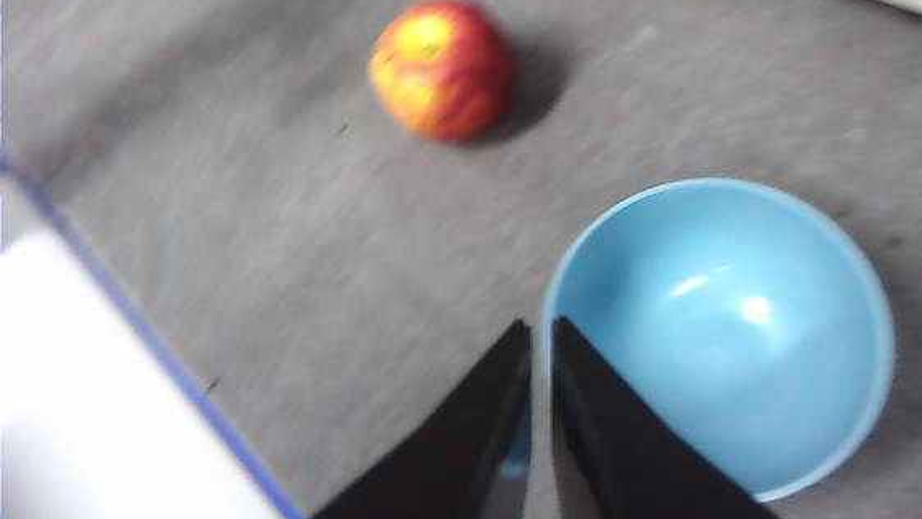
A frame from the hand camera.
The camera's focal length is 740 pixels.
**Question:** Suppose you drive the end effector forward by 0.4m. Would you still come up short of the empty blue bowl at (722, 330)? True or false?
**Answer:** False.

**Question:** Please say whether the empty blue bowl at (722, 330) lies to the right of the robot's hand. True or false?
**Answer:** True.

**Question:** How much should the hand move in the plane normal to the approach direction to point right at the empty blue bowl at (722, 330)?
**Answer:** Right 0.078m, down 0.109m.

